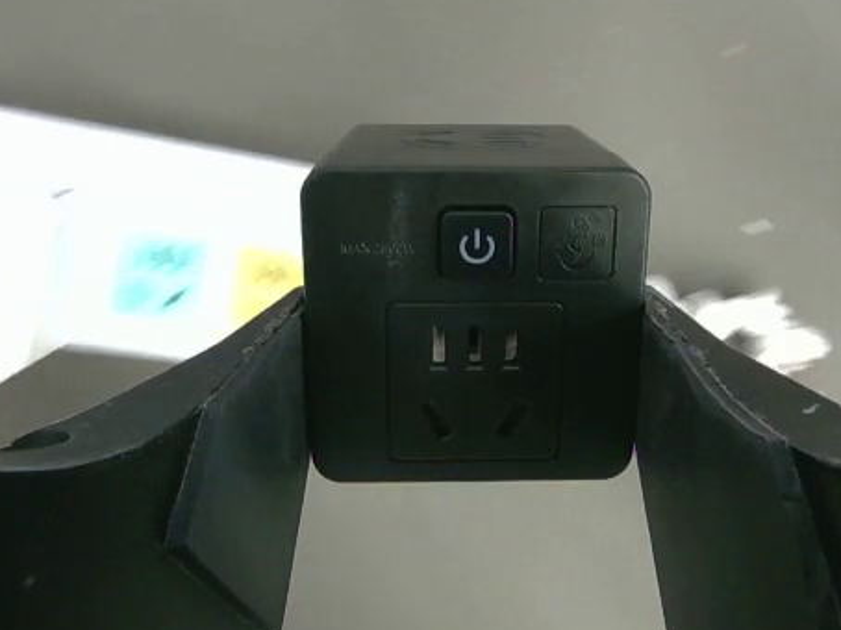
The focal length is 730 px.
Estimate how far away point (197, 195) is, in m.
0.269
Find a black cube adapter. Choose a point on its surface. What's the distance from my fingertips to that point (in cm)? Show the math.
Where the fingertips would meet: pixel (473, 305), depth: about 14.9 cm
Black cube adapter: pixel (473, 256), depth: about 12.1 cm
Forward = object depth - fingertip depth = 12.1 - 14.9 = -2.8 cm
Right of the fingertips: about 0.0 cm
Down from the fingertips: about -1.2 cm
Total distance = sqrt(forward^2 + right^2 + down^2) = sqrt((-2.8)^2 + 0.0^2 + (-1.2)^2) = 3.0 cm
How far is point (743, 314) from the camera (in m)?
0.337
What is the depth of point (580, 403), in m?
0.126
